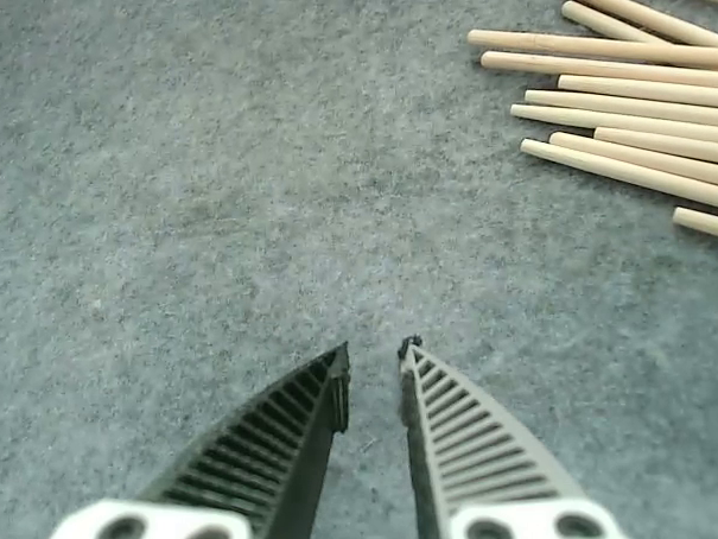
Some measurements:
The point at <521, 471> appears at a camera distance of 89 millimeters.
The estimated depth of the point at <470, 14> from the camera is 215 millimeters.
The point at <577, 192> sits 171 millimeters from the camera.
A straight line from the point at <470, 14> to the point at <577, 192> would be 93 millimeters long.
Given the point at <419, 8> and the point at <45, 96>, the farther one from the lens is the point at <45, 96>.
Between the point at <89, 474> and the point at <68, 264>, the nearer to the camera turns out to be the point at <89, 474>.
